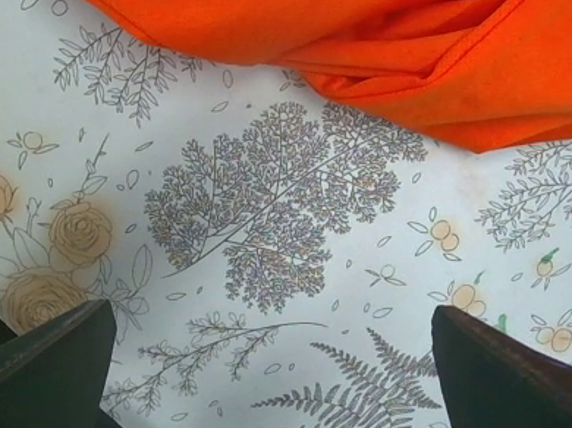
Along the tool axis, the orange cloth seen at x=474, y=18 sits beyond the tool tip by 0.121 meters.
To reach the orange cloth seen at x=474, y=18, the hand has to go right.
